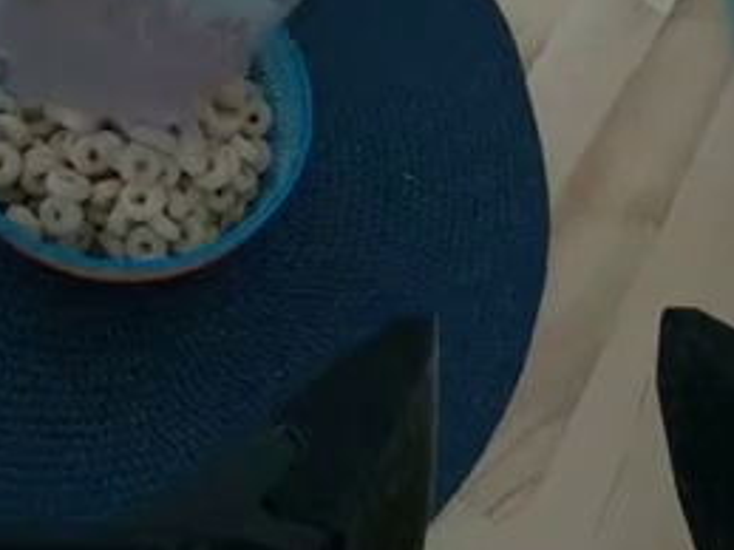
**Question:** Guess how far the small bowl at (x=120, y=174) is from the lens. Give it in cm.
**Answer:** 30.8 cm

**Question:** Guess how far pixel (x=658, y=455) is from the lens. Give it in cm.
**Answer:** 39.4 cm

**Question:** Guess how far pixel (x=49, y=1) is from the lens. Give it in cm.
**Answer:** 13.7 cm

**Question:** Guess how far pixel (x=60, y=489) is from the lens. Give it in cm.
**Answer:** 33.3 cm

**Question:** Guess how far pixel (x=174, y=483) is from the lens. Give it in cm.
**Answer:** 34.3 cm

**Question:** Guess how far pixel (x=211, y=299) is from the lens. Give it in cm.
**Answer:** 36.2 cm

